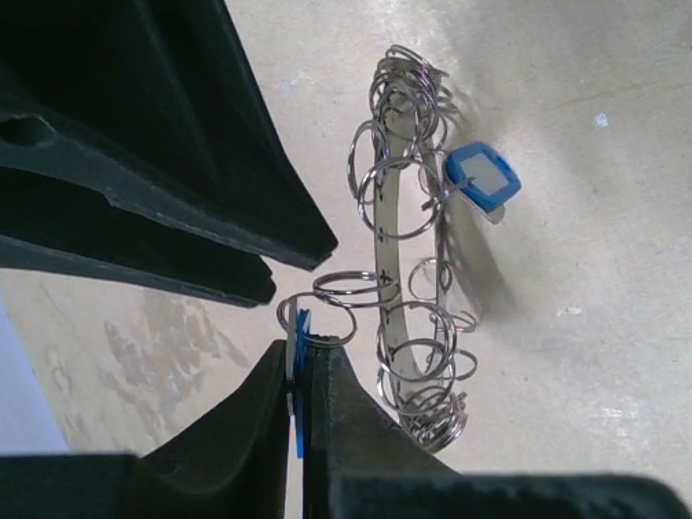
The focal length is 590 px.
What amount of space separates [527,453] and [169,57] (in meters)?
0.252

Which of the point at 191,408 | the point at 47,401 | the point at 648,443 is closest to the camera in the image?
the point at 648,443

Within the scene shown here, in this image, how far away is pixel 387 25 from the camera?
10.92 inches

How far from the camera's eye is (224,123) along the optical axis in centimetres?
14.7

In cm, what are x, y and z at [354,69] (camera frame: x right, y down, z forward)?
(0.4, -9.5, 29.4)

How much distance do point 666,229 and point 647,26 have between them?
77 millimetres

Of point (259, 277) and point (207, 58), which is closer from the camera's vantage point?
point (207, 58)

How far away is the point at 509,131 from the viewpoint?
257 mm

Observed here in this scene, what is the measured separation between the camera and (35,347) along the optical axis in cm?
59.9

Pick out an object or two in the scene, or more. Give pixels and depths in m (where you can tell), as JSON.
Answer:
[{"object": "blue-headed key", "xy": [300, 344], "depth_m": 0.131}, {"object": "keyring", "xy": [387, 223]}]

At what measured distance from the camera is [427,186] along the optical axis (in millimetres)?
283

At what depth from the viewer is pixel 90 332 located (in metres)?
0.522

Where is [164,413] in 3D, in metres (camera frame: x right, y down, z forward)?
(-0.149, 0.126, 0.485)

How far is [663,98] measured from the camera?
0.220 meters

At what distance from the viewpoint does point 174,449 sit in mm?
80

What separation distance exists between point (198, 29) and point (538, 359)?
8.34 inches

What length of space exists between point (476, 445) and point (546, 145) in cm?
16.0

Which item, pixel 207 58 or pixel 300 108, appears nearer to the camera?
pixel 207 58
